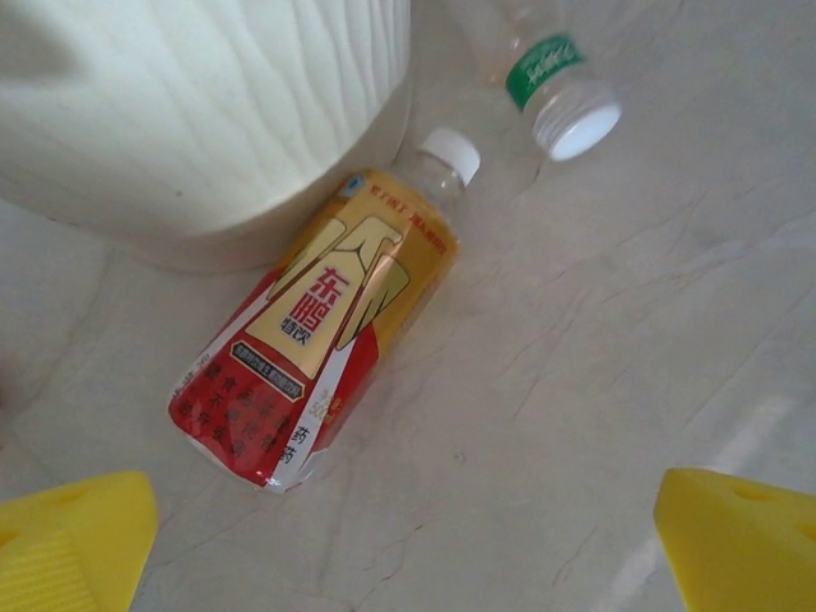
The red-and-yellow bottle at pixel 319,344 sits 20.0 cm from the camera.
The left/right gap between the gripper fingers and the red-and-yellow bottle at pixel 319,344 measures 3.3 cm left.
